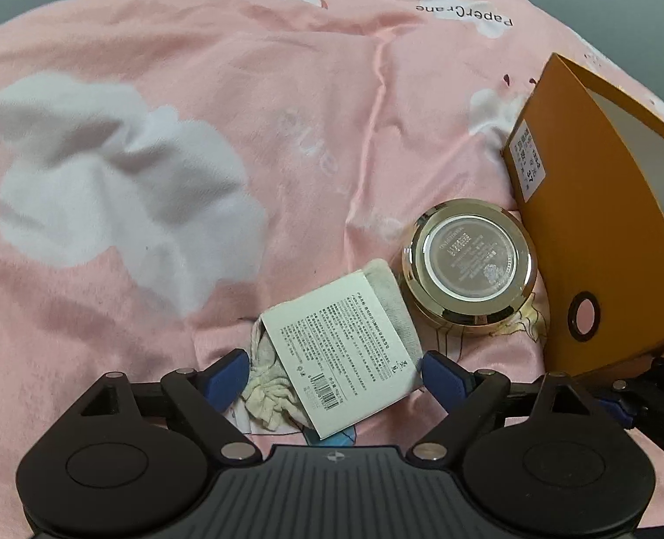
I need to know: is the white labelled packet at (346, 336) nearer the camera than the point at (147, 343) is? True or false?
False.

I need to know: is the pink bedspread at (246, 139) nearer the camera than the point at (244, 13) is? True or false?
True.

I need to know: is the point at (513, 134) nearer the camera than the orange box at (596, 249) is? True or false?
False.

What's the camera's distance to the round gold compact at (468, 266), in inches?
6.2 inches.

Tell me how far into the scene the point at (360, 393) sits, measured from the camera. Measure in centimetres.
14.8 centimetres.

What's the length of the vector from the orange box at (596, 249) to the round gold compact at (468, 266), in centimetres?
7.6 centimetres.

